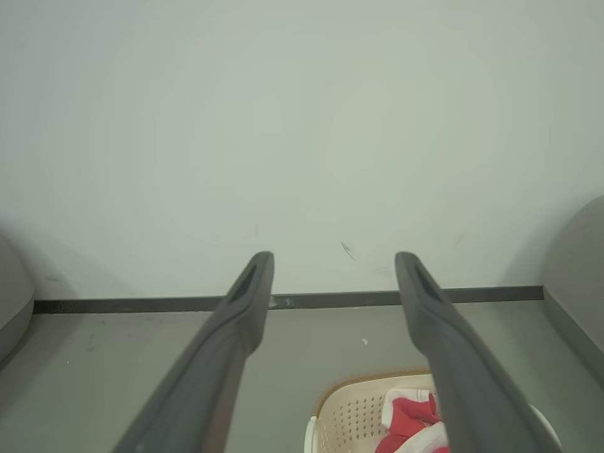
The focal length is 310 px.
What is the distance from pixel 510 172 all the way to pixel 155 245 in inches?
31.22

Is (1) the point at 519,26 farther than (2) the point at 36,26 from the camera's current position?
No

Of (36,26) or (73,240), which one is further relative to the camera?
(73,240)

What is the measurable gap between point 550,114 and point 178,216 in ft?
2.542

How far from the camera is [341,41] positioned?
1.647 ft

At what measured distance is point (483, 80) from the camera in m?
0.497

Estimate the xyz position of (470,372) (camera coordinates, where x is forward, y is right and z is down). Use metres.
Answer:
(0.060, 0.035, 0.030)

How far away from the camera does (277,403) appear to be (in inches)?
22.99

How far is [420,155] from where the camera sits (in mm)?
580

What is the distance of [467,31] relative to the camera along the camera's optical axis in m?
0.464

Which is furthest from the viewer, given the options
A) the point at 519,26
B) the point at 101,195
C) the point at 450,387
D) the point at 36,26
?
the point at 101,195

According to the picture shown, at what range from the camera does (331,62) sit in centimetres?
52.0

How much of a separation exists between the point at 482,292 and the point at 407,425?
1.511 feet

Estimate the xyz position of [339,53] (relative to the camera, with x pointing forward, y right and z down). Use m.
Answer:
(0.512, 0.063, -0.293)

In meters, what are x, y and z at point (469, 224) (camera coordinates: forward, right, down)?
(0.643, 0.369, -0.002)

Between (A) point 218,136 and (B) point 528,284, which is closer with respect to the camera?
(A) point 218,136

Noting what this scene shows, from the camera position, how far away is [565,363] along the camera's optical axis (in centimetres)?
57.2

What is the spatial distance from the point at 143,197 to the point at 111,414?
1.371ft

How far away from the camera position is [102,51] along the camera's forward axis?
55.9cm

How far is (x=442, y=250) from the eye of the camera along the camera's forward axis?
68.3cm

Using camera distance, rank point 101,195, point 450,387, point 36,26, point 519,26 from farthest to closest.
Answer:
point 101,195 > point 36,26 > point 519,26 > point 450,387

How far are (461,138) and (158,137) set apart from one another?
584mm

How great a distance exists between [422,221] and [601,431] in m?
0.483
